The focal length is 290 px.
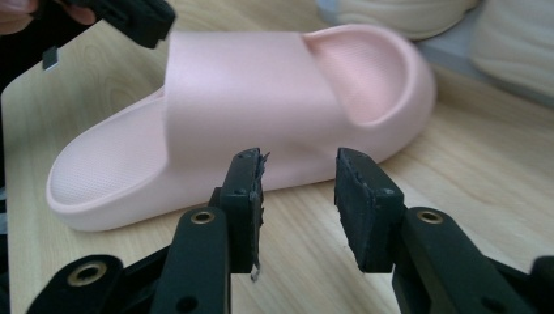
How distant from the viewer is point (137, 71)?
29.1 centimetres

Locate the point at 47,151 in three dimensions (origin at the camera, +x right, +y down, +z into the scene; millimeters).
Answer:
(-215, -5, 265)

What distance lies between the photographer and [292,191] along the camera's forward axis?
0.557 ft

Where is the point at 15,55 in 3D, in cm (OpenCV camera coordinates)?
(-35.1, -13.6, 38.0)

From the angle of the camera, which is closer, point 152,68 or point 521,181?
point 521,181

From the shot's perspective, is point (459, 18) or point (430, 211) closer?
point (430, 211)

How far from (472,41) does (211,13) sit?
0.25 metres

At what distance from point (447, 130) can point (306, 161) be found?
8.4cm

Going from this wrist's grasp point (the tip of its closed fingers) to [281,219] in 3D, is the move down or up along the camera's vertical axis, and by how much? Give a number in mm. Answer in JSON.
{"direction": "down", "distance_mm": 29}

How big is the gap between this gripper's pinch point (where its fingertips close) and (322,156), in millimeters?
41

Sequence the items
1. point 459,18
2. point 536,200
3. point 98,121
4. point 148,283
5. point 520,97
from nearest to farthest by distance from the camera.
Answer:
point 148,283
point 536,200
point 520,97
point 459,18
point 98,121

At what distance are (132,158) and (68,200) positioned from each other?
0.165 feet

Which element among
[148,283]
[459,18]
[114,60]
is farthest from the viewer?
[114,60]

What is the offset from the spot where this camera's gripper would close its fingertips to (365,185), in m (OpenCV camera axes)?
(0.015, 0.001, -0.035)

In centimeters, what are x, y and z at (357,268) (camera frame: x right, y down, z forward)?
(3.9, 5.5, 13.8)

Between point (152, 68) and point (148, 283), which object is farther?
point (152, 68)

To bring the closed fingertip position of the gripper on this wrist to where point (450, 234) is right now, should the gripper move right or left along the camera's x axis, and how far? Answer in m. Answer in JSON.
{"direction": "right", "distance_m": 0.030}

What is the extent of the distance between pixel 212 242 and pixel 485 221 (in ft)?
0.44

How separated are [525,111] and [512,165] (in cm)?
3.6

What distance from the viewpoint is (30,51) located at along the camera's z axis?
14.95 inches

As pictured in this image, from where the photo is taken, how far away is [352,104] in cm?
16.1

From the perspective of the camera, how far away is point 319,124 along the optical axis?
13.9 cm

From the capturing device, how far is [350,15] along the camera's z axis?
18.7 centimetres

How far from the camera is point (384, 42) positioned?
156mm

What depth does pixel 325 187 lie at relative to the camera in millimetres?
165

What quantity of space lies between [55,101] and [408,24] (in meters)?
0.35

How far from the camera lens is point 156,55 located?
296 mm
